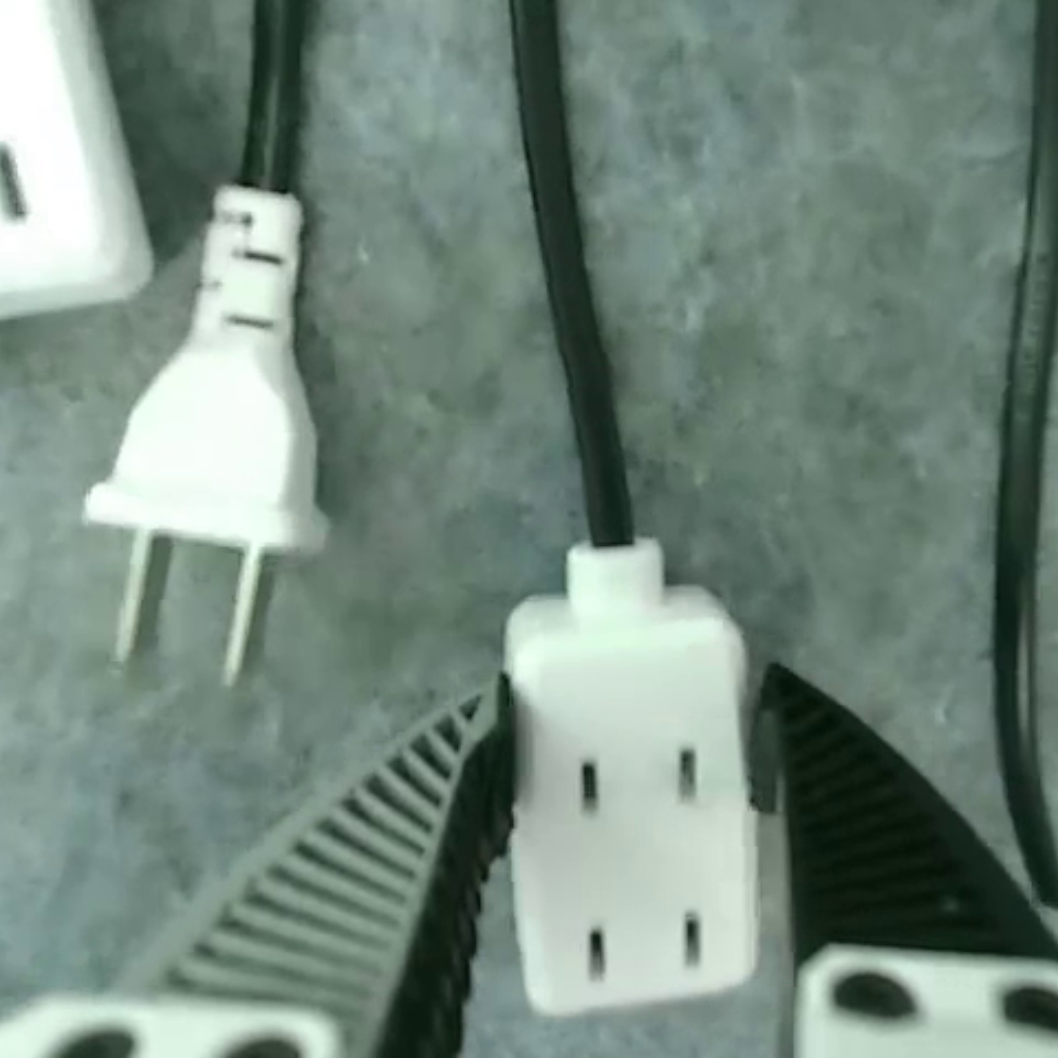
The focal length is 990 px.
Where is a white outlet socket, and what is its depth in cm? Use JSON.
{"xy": [629, 847], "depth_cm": 11.6}
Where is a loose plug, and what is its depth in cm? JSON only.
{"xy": [210, 463], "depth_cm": 10.7}
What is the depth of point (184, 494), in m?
0.107
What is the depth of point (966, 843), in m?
0.091
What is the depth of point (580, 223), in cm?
12.1
